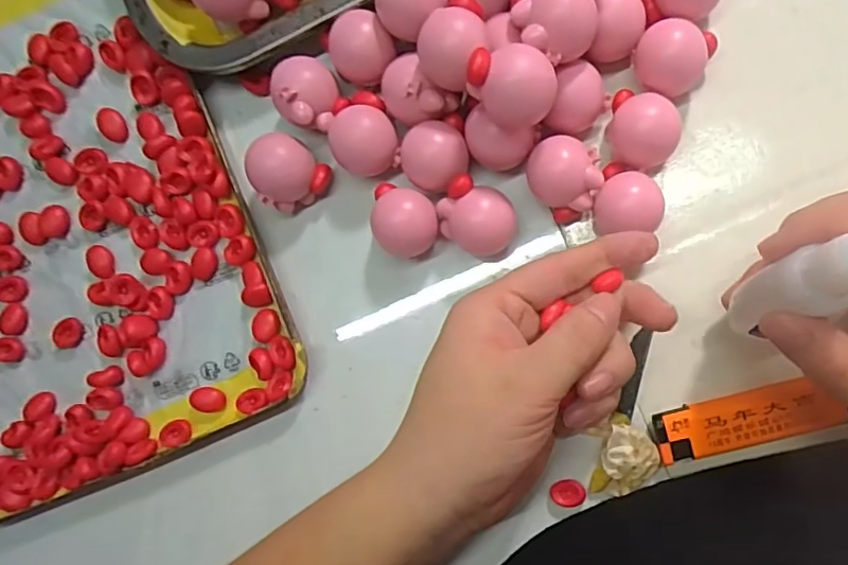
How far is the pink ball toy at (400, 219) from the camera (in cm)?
26.4
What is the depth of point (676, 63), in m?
0.241
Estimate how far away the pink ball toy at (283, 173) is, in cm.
26.7
